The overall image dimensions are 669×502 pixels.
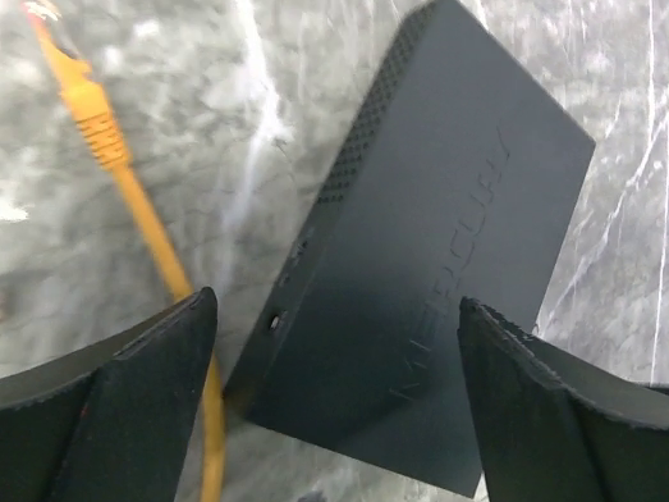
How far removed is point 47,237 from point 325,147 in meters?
0.09

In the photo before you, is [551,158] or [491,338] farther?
[551,158]

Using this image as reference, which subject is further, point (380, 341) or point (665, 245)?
point (665, 245)

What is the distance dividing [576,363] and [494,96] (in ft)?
0.40

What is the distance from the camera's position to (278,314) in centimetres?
15.8

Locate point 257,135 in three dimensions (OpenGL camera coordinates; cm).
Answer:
(-2.6, 3.9, -16.9)

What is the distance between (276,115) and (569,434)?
13.5 centimetres

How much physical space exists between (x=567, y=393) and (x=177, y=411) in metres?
0.09

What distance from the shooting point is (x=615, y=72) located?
26.2 cm

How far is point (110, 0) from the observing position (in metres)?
0.15

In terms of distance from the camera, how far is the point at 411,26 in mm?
181

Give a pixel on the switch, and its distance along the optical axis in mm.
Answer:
(448, 218), 175 mm

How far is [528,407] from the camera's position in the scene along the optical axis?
0.09m

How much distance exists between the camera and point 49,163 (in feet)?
0.46

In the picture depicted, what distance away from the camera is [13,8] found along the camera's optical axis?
0.446 feet

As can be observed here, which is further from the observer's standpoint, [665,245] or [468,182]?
[665,245]

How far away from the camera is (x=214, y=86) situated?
161 mm

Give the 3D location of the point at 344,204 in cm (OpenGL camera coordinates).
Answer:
(0.3, 1.5, -15.6)
